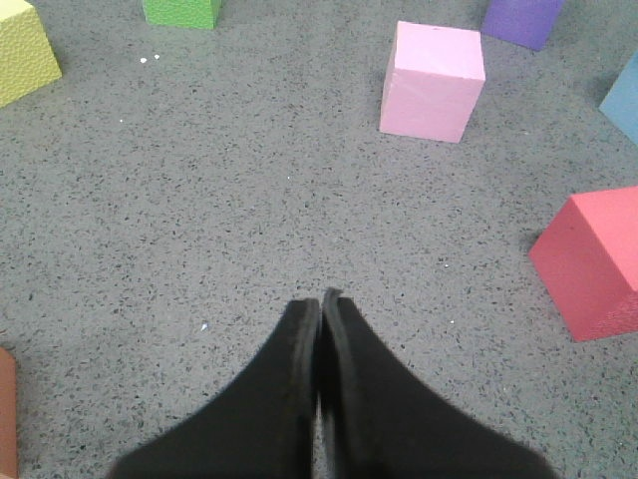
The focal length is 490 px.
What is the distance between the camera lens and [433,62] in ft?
1.113

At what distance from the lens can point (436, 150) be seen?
37.2cm

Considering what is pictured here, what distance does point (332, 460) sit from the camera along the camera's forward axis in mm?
88

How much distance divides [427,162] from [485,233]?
0.231 feet

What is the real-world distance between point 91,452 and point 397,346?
160 mm

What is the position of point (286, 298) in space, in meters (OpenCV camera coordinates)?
(-0.019, 0.048, 0.286)

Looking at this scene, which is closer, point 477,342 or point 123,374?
point 123,374

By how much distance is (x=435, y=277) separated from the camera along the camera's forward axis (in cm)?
30.2

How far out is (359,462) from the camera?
6.2cm

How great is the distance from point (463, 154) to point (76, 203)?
27.4 cm

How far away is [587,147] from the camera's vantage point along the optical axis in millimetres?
386

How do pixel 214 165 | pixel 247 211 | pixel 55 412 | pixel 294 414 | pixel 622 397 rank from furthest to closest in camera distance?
pixel 214 165 → pixel 247 211 → pixel 622 397 → pixel 55 412 → pixel 294 414

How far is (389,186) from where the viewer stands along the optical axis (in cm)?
34.6

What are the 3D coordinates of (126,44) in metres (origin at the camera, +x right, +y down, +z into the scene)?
(-0.168, -0.149, 0.426)

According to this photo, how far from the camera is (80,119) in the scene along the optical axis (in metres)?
0.365

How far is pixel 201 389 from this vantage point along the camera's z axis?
251 millimetres

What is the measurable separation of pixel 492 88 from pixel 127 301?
13.27 inches

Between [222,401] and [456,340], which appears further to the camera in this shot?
[456,340]

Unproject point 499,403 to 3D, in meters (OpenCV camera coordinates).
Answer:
(0.094, 0.098, 0.258)

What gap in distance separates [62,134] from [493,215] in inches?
12.23

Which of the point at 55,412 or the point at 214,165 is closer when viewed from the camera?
the point at 55,412

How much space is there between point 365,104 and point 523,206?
14.6 cm

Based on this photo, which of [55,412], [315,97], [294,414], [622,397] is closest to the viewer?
[294,414]
